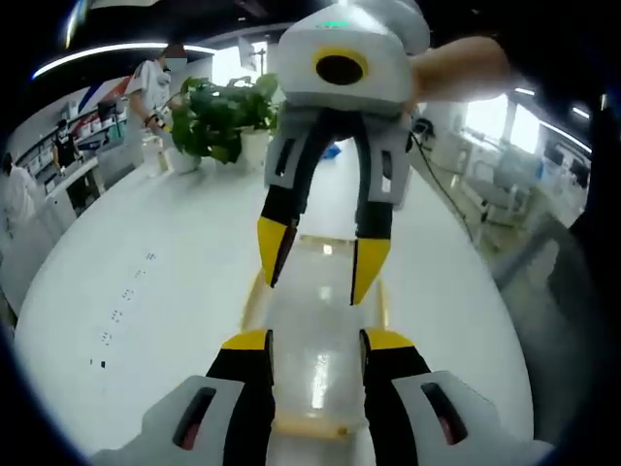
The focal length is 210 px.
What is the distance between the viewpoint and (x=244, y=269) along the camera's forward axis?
27.1 cm

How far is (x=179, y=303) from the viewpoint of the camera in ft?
0.704

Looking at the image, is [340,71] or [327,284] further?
[327,284]

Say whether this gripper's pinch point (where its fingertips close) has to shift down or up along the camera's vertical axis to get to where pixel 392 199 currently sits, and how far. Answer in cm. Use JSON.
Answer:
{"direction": "up", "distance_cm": 7.1}

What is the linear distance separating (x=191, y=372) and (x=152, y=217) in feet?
1.191

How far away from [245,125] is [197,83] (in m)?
0.205

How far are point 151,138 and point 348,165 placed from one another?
0.671 meters

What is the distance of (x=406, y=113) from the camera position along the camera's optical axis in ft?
0.377

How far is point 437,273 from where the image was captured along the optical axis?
276 mm

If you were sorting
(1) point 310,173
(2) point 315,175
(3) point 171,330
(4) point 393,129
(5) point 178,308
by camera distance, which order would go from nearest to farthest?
(4) point 393,129 → (1) point 310,173 → (3) point 171,330 → (5) point 178,308 → (2) point 315,175

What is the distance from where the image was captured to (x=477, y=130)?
2.330 metres

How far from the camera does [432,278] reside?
0.882 feet

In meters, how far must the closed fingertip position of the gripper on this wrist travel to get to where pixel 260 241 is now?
0.058

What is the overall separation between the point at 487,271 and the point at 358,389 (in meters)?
0.306

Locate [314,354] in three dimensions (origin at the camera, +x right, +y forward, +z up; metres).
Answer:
(-0.002, 0.186, -0.125)

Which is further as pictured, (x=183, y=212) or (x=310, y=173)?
(x=183, y=212)

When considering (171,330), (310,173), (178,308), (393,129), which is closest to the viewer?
(393,129)

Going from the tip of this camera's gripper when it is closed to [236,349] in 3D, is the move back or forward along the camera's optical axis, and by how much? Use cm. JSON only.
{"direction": "back", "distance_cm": 4.5}

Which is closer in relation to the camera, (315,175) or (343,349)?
(343,349)

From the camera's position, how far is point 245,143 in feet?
1.490

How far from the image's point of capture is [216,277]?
256 mm

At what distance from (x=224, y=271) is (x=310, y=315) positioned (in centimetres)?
13.5

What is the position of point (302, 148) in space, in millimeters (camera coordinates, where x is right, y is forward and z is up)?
(-9, 128, 57)

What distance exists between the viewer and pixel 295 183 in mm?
131

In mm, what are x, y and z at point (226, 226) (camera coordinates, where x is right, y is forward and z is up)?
(-161, 344, 12)

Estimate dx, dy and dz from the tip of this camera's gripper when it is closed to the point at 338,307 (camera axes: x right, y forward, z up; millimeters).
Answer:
(28, 110, -38)

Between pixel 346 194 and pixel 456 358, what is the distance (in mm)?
378
